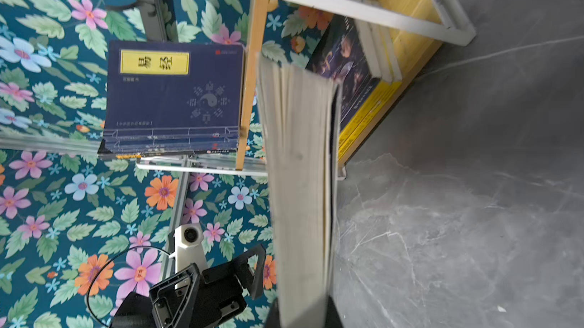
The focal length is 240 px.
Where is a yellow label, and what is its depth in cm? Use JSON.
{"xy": [137, 61], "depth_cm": 34.3}
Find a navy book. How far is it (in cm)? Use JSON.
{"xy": [173, 83], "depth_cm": 34.2}
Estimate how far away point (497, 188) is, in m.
0.202
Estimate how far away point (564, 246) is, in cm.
15.8
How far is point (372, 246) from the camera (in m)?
0.367
